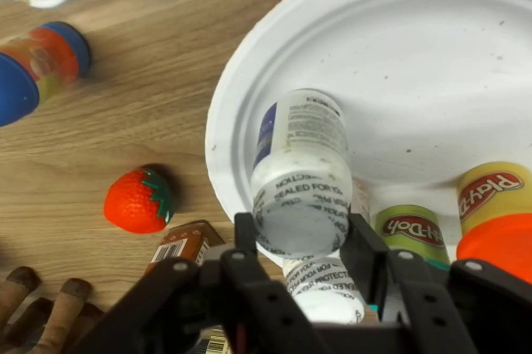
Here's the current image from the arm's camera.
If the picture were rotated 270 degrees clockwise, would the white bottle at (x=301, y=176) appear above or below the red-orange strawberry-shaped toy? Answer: Above.
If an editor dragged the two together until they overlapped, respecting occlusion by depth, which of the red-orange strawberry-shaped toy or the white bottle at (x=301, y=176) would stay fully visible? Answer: The white bottle.
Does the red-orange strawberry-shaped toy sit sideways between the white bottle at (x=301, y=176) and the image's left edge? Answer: Yes.
